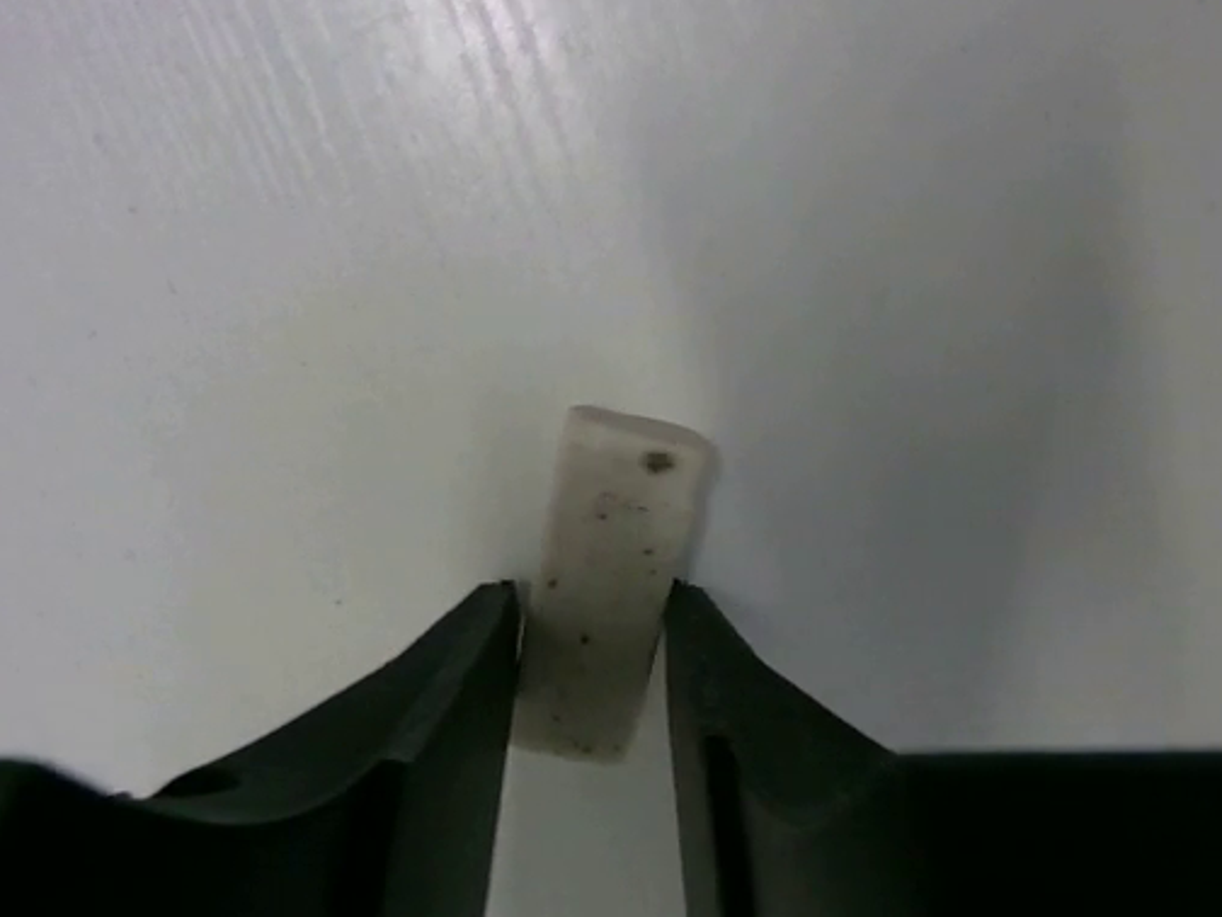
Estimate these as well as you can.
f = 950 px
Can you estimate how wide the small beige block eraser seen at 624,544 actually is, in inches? 0.7 inches
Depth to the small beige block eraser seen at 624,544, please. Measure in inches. 5.4 inches
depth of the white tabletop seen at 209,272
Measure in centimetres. 13.5 centimetres
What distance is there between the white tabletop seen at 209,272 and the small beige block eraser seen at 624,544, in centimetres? 7.1 centimetres
